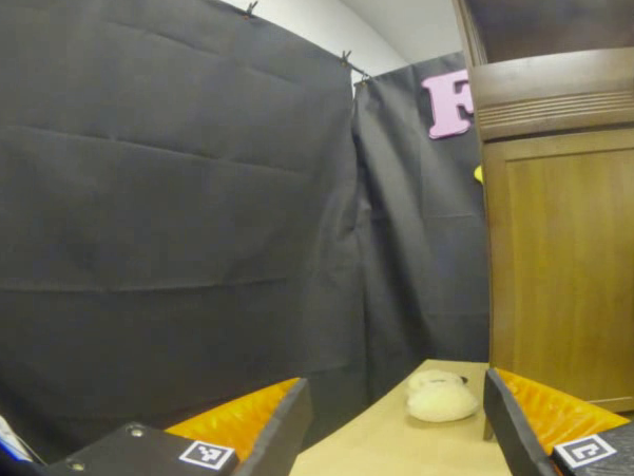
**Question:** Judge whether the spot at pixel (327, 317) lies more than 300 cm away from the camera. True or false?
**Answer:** False

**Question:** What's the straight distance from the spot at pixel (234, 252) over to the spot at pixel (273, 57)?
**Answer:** Around 97.9 cm.

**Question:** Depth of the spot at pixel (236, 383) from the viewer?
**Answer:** 100.6 cm or so.

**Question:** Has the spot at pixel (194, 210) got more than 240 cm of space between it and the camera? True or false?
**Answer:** False

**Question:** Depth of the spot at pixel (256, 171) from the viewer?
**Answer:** Approximately 119.7 cm.

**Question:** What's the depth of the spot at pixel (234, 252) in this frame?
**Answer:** 109.3 cm from the camera.

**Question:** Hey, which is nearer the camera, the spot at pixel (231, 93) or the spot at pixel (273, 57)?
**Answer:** The spot at pixel (231, 93) sits closer.

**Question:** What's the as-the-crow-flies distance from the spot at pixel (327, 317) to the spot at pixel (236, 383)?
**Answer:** roughly 49.3 cm

